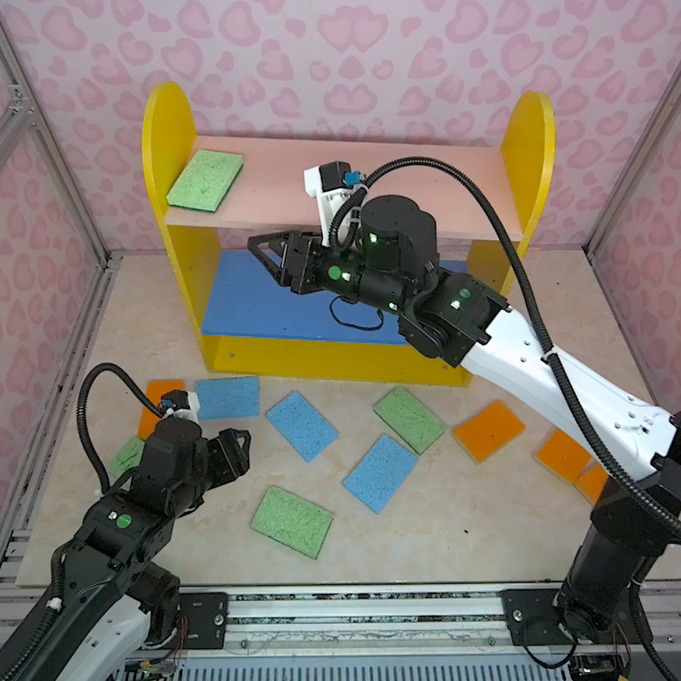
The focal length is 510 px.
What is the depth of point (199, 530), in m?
0.836
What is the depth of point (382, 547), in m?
0.818
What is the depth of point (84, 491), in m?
0.878
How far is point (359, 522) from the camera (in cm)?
84.0
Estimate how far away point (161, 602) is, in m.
0.655
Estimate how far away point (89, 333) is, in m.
1.114
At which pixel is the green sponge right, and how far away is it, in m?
(399, 408), 0.948 m
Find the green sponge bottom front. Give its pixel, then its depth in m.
(280, 516), 0.830 m
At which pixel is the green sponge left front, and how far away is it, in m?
(206, 181), 0.727 m
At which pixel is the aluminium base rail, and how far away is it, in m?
(203, 615), 0.751 m
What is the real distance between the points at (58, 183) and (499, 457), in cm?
101.9
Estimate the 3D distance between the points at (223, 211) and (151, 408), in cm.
28.6
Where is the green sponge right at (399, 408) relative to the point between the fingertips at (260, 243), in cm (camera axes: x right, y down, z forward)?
22.0, 27.3, 31.0
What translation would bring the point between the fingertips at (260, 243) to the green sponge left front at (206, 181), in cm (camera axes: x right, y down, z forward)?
-8.6, -9.7, 9.0
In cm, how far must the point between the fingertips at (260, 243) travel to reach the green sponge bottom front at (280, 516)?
46.3
